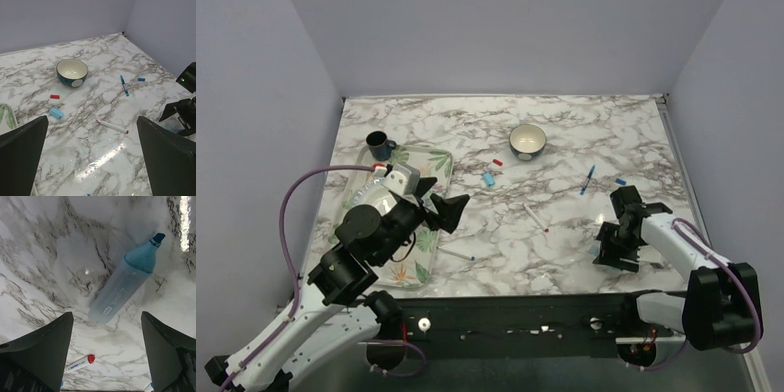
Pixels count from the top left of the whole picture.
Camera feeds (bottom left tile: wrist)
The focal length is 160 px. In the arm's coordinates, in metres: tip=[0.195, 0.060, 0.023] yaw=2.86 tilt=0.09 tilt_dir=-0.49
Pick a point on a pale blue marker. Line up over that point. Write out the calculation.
Pale blue marker: at (122, 283)
Where the gripper would land: (106, 316)
Error right in the picture ~ 0.012 m
Error up in the picture ~ 0.043 m
Picture right, in the arm's axes = (cos(yaw), sin(yaw)) = (cos(2.86), sin(2.86)) = (-0.961, 0.278)
Picture up, in the arm's axes = (-sin(yaw), cos(yaw)) = (-0.278, -0.961)
Move = error right * picture right + error up * picture up = 0.012 * (-0.961, 0.278) + 0.043 * (-0.278, -0.961) = (-0.023, -0.038) m
Target = tip + move = (0.195, 0.060) + (-0.023, -0.038) = (0.172, 0.022) m
Length of the move = sqrt((-0.023)**2 + (-0.038)**2) = 0.044 m
Lined up before the move (within 0.02 m)? 0.044 >= 0.02, so no
